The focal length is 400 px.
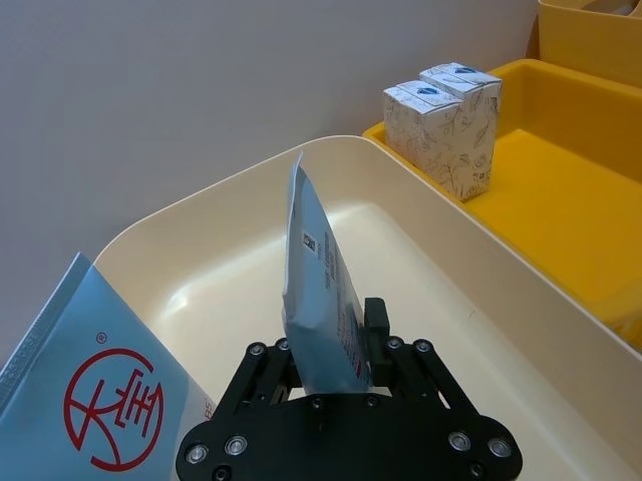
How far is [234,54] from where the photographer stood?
0.953 ft

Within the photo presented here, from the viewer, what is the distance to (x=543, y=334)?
204 mm

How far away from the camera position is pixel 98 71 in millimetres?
266

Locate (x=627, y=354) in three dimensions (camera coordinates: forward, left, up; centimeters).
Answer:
(15.5, -12.2, -4.4)

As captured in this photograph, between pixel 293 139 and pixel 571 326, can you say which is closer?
pixel 571 326

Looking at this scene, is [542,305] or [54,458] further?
[542,305]

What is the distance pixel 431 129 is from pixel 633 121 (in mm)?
152

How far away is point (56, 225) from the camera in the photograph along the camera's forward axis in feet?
1.026

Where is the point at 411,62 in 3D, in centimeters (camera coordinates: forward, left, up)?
(34.4, -8.0, 15.8)

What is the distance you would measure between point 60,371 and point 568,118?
0.398m

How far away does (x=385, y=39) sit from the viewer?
1.063 feet

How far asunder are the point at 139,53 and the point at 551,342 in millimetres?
309

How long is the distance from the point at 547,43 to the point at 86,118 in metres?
0.383

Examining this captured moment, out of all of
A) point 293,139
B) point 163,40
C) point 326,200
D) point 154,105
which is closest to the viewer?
point 163,40

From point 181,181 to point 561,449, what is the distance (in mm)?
316

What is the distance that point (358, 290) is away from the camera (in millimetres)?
315

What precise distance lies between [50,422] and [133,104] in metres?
0.241

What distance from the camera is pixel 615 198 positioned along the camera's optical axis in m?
0.305

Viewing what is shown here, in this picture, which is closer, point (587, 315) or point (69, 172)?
point (587, 315)

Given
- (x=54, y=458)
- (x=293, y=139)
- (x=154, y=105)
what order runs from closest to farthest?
(x=54, y=458)
(x=154, y=105)
(x=293, y=139)

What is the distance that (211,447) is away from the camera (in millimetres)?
119

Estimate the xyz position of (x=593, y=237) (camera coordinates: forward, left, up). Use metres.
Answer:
(0.288, -0.201, 0.003)

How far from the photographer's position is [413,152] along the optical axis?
1.006 feet
